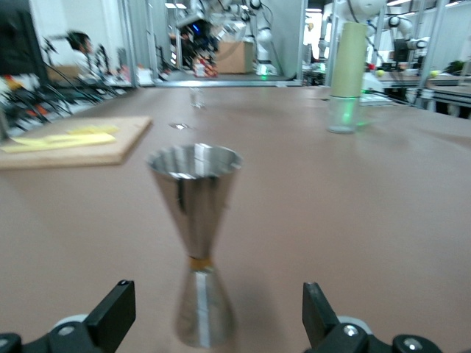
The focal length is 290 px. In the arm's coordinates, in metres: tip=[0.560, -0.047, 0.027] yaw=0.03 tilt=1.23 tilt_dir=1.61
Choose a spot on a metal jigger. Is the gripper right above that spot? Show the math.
Metal jigger: at (204, 179)
Spot straight below the gripper: (220, 287)
Offset right in the image ≈ -0.001 m
Offset up in the image ≈ -0.012 m (measured parallel to the ground, though from here the point appears above the landing spot)
Image right, in the arm's axes = (cos(yaw), sin(yaw)) = (cos(0.03), sin(0.03)) = (1.000, 0.030)
Image up, in the arm's axes = (-sin(yaw), cos(yaw)) = (-0.030, 1.000)
Move = offset right · image right + offset up · image up = -0.001 · (1.000, 0.030) + (-0.012) · (-0.030, 1.000) = (-0.001, -0.012) m
Target = tip + move = (0.560, -0.047) + (-0.001, -0.012) = (0.559, -0.059) m
Distance to move = √((-0.001)² + (-0.012)²) = 0.012 m
Lined up (within 0.02 m)? 0.012 < 0.02, so yes
